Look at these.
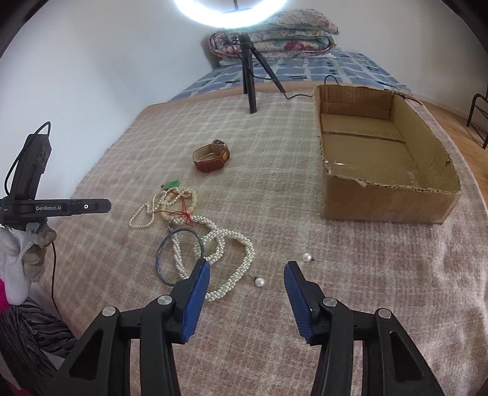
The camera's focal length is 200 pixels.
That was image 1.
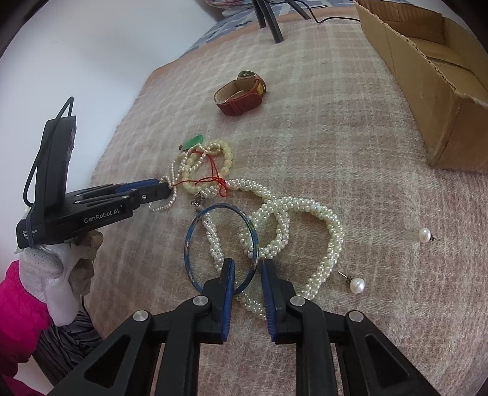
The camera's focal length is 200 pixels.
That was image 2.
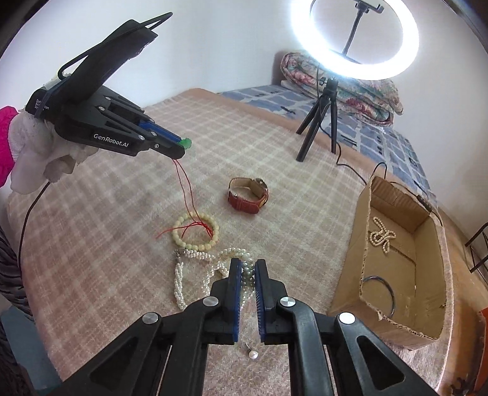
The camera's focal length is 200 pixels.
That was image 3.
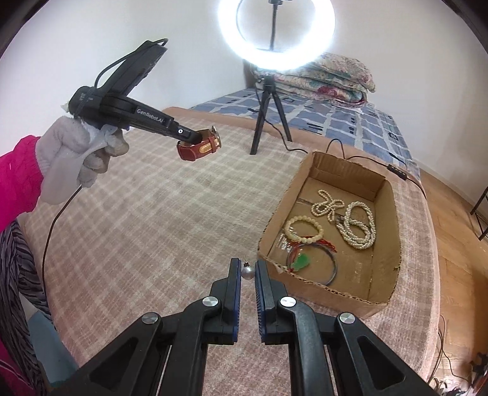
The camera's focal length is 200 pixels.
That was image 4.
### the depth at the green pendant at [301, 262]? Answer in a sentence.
Along the camera's viewing axis, the green pendant at [301, 262] is 238mm out.

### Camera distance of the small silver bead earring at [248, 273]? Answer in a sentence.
In this image, the depth of the small silver bead earring at [248, 273] is roughly 115mm.

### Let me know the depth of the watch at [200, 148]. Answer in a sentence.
In camera coordinates, the watch at [200, 148] has a depth of 229mm.

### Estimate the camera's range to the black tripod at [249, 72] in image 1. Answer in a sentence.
Along the camera's viewing axis, the black tripod at [249, 72] in image 1 is 379mm out.

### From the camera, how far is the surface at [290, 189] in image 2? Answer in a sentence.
The camera sees the surface at [290, 189] in image 2 at a depth of 132mm.

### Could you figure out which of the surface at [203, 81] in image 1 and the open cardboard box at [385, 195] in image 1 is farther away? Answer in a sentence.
Of the two, the surface at [203, 81] in image 1 and the open cardboard box at [385, 195] in image 1, the farther is the surface at [203, 81] in image 1.

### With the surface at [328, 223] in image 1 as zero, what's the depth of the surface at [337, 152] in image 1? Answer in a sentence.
The offset in depth of the surface at [337, 152] in image 1 relative to the surface at [328, 223] in image 1 is 59mm.

